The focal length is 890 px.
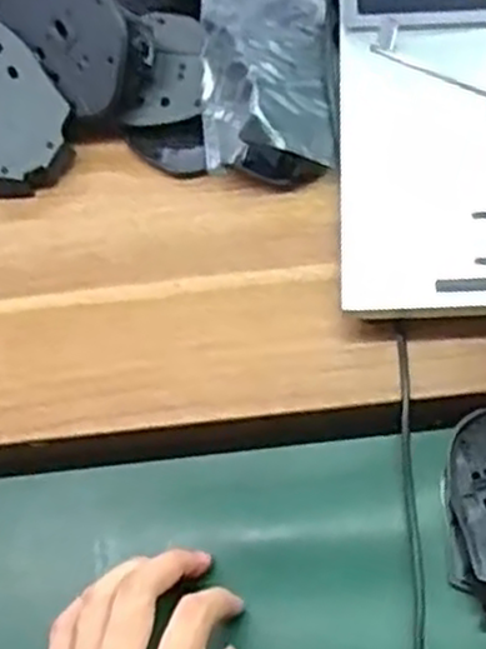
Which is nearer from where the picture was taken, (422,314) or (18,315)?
(422,314)

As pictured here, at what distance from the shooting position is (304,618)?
0.44 m

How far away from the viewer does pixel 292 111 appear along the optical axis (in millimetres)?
544

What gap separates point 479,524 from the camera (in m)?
0.43

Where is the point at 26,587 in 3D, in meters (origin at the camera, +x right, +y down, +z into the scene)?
(-0.112, 0.137, 0.463)

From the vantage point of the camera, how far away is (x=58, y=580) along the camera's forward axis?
462mm

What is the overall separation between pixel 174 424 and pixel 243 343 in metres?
0.06

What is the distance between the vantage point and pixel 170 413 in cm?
48.5

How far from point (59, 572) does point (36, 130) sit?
0.27m

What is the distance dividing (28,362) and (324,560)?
0.20 m

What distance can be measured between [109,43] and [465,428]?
313 millimetres

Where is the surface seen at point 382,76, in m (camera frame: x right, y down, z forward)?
(0.087, -0.150, 0.559)

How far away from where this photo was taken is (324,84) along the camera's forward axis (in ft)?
1.85

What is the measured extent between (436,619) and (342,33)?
14.40 inches

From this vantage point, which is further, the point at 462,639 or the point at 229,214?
the point at 229,214

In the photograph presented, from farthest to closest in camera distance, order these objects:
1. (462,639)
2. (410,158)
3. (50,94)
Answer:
(50,94) > (410,158) > (462,639)

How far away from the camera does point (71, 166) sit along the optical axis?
580 mm

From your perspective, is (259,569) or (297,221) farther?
(297,221)

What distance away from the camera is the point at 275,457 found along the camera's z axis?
492 mm

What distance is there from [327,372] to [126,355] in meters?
0.11

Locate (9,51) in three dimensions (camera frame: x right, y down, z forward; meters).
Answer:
(-0.140, -0.163, 0.589)

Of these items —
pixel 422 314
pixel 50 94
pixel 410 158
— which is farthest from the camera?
pixel 50 94

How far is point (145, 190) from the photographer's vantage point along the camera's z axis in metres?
0.57
